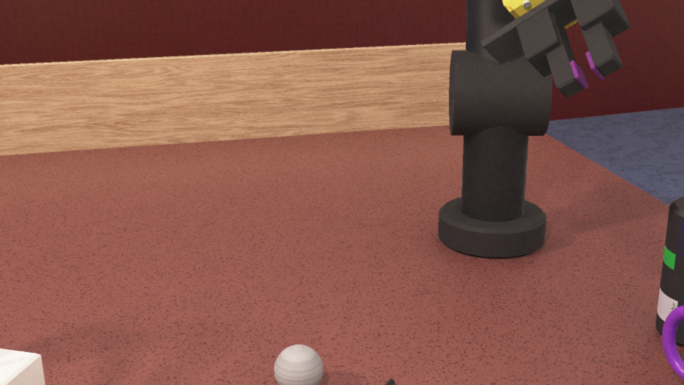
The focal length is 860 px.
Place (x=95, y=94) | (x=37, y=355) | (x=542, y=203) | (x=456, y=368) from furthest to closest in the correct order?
(x=95, y=94), (x=542, y=203), (x=456, y=368), (x=37, y=355)

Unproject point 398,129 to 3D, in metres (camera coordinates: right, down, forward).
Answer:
(0.095, -0.107, 1.463)

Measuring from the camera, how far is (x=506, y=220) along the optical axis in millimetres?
949

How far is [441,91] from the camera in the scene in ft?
4.805

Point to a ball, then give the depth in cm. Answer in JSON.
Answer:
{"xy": [298, 366], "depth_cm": 66.8}

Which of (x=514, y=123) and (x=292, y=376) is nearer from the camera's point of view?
(x=292, y=376)

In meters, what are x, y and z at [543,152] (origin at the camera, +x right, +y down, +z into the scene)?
(0.309, -0.061, 1.324)

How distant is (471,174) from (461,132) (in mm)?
50

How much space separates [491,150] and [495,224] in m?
0.082

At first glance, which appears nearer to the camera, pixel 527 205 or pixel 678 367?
pixel 678 367

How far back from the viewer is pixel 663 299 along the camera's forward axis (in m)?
0.759

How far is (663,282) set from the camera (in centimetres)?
75.8

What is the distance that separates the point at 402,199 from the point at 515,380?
0.450m

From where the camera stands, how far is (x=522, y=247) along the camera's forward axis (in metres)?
0.936

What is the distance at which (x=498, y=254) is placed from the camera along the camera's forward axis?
933 millimetres

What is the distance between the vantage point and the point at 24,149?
1347 mm

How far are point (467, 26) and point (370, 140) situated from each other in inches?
19.27

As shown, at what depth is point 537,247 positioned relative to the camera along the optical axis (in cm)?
95.1
